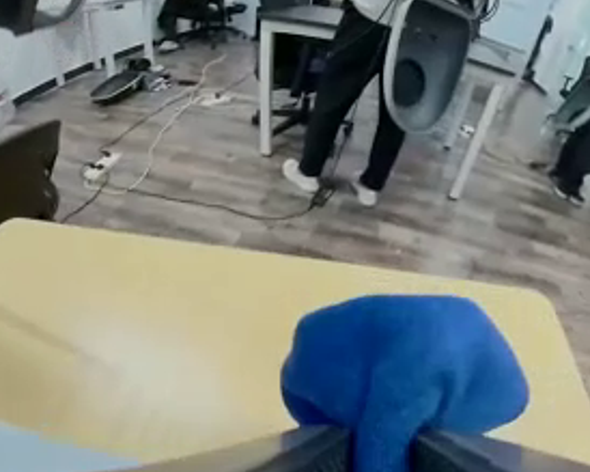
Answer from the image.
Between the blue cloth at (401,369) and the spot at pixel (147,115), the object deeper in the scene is the spot at pixel (147,115).
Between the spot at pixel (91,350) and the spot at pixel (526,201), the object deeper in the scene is the spot at pixel (526,201).
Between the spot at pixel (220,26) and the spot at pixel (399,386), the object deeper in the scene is the spot at pixel (220,26).
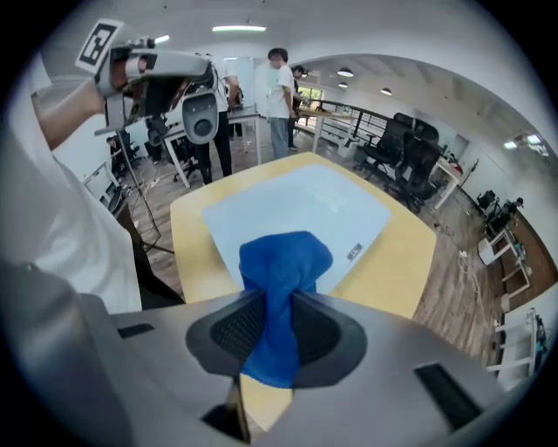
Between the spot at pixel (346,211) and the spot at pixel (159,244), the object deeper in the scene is the spot at pixel (159,244).
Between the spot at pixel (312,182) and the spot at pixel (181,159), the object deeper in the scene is the spot at pixel (181,159).
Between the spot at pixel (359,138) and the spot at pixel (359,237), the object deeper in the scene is the spot at pixel (359,138).
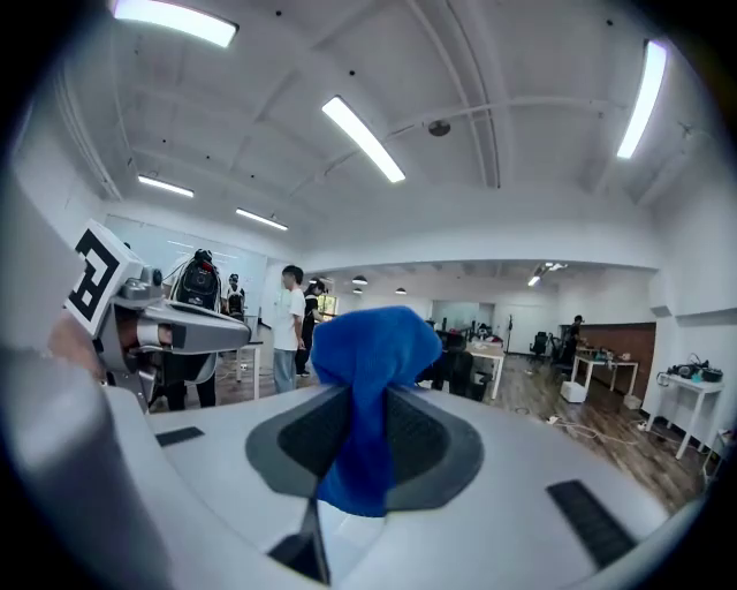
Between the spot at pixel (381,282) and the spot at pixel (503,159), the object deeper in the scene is the spot at pixel (381,282).
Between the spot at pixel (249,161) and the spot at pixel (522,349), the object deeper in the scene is the spot at pixel (522,349).
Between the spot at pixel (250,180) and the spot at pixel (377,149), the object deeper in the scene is the spot at pixel (250,180).
